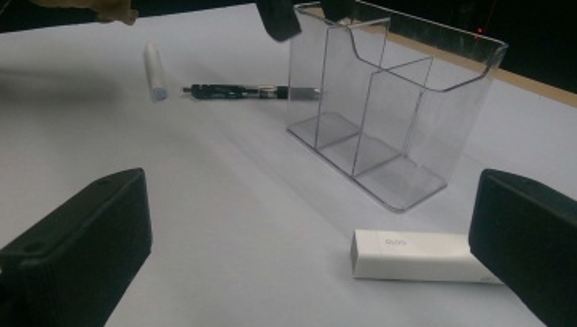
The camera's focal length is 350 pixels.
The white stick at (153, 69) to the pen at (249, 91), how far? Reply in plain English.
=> About 11.7 centimetres.
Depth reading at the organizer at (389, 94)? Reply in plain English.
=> The camera is 19.6 centimetres from the organizer at (389, 94).
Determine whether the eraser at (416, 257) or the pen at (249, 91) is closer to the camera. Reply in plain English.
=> The eraser is nearer.
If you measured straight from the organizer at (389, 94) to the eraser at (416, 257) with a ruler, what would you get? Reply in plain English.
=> ~8.8 centimetres
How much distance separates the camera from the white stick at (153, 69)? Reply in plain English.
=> Estimated at 37.3 centimetres.
